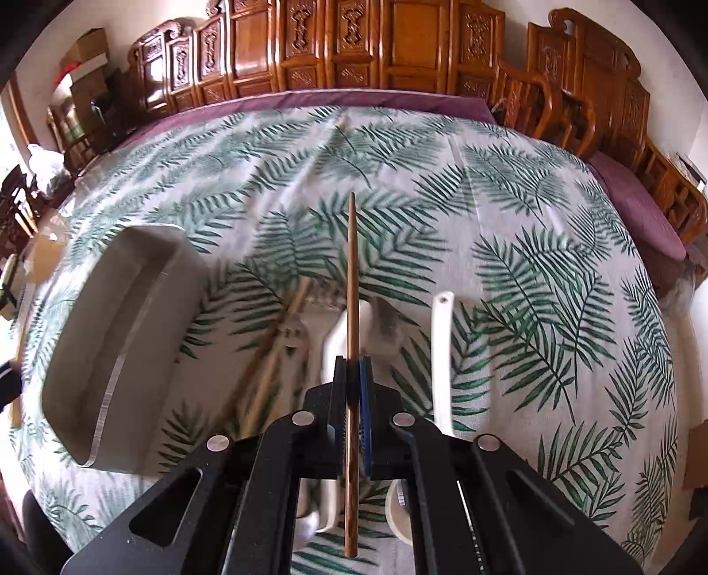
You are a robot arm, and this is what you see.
lens-to-brown wooden chopstick at (x=352, y=283) distance: 14 cm
lens-to-white ladle-style spoon at (x=443, y=354) distance: 16 cm
lens-to-point (x=472, y=253) distance: 23 cm
lens-to-point (x=208, y=389) distance: 17 cm
lens-to-point (x=281, y=212) distance: 26 cm
